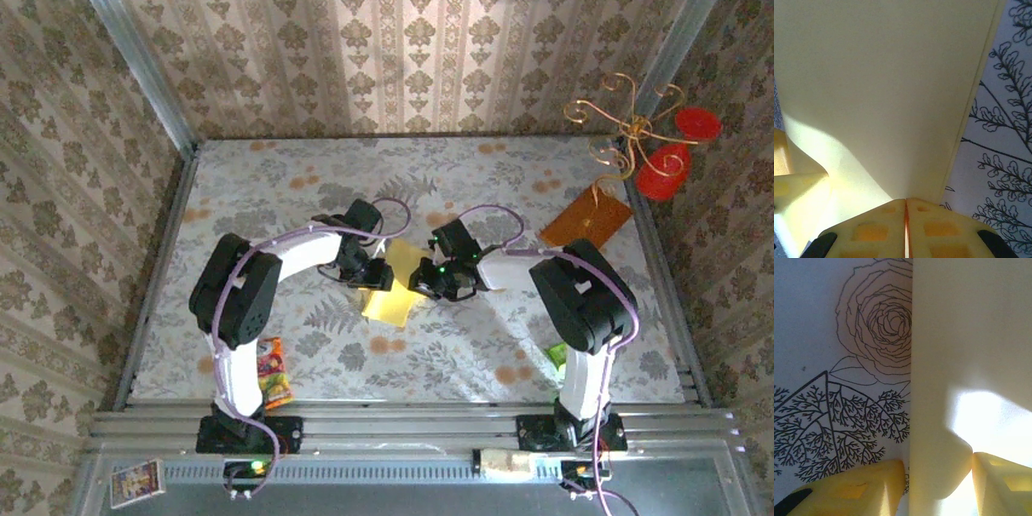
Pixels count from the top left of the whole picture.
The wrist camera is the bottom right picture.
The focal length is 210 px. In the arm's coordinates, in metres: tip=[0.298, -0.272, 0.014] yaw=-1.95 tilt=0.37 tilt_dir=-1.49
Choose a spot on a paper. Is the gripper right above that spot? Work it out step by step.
Paper: at (983, 338)
Going straight down, the gripper lands at: (935, 463)
Gap right in the image: about 0.020 m
Gap up in the image: about 0.054 m
Image right, in the arm's axes = (cos(yaw), sin(yaw)) = (cos(-1.95), sin(-1.95)) = (-0.370, -0.929)
Image up, in the arm's axes = (-sin(yaw), cos(yaw)) = (0.929, -0.370)
Move = gap right * image right + gap up * image up = 0.020 * (-0.370, -0.929) + 0.054 * (0.929, -0.370) = (0.043, -0.039) m
Goal = tip + move = (0.298, -0.272) + (0.043, -0.039) = (0.341, -0.311) m
Distance to move = sqrt(0.043^2 + (-0.039)^2) = 0.058 m
Lined up (within 0.02 m)? 0.058 >= 0.02, so no
